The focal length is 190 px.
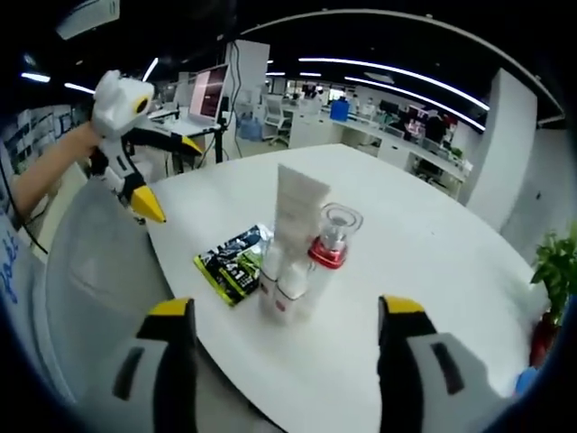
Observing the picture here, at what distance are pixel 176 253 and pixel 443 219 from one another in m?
0.829

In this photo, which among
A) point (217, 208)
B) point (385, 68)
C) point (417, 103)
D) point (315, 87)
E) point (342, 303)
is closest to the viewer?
point (342, 303)

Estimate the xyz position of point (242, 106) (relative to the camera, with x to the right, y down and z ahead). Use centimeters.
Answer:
(-98.8, -239.2, 362.6)

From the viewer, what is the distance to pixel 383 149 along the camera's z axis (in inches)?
82.01

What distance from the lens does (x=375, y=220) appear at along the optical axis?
46.8cm

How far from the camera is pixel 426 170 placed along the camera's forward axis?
2.456 metres

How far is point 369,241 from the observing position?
39.7 centimetres

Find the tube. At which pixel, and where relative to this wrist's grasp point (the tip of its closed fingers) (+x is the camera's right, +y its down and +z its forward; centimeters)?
(295,209), offset (-0.4, -6.1, 6.0)

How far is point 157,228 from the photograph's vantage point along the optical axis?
0.337 m

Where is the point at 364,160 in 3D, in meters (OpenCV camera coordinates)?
(0.418, -0.299, 0.942)

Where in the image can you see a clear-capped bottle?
[333,235]

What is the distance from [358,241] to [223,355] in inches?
13.30

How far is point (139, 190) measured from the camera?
0.525 feet

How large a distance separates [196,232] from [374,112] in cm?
535.5

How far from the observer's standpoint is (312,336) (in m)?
0.217

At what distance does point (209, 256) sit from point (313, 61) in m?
6.126

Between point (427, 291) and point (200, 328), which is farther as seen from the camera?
point (427, 291)

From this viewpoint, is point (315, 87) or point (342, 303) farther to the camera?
point (315, 87)

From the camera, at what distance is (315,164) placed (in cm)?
74.3
